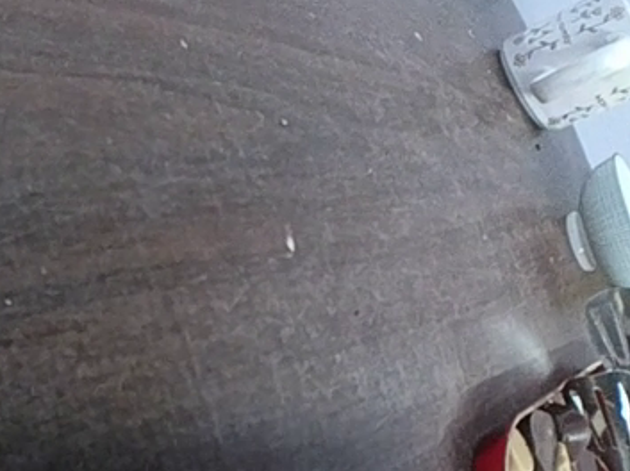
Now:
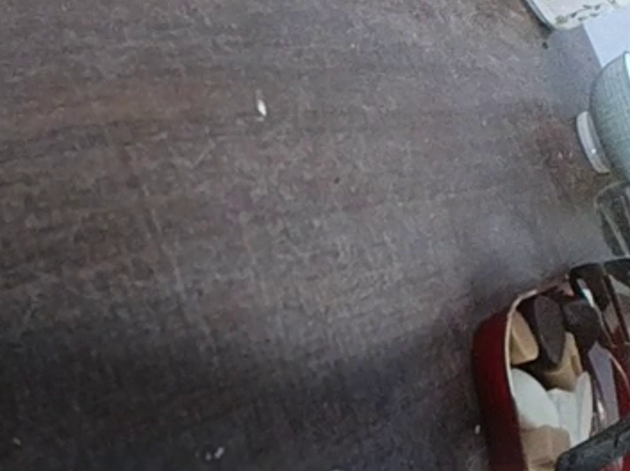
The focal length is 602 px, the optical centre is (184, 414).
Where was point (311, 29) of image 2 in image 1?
[333, 156]
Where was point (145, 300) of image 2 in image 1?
[187, 446]
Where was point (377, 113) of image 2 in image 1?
[391, 240]
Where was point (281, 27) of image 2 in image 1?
[306, 156]
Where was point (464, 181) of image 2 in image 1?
[467, 300]
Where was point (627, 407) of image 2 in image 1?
out of view
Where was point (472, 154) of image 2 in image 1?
[474, 271]
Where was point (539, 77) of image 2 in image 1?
[533, 181]
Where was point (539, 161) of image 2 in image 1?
[533, 269]
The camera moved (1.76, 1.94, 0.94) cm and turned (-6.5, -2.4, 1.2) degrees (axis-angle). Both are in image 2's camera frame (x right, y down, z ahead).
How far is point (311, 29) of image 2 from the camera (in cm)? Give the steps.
In image 1: (333, 156)
Lens distortion: too large to triangulate
Depth ~ 19.6 cm
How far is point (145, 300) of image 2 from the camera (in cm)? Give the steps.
In image 1: (187, 446)
Lens distortion: small
Without the rotation = (187, 446) rotated by (6.5, 2.4, -1.2) degrees = (212, 377)
Disparity in y = 377 - 300 = 77 px
Pixels from centre = 377 - 414 = -37 px
Depth = (focal length * move down - pixels from centre * move ahead) / disparity = (602 * 1.94 - (-37) * 0.94) / 77 = (1167.88 - (-34.78)) / 77 = 1202.66 / 77 = 15.6 cm
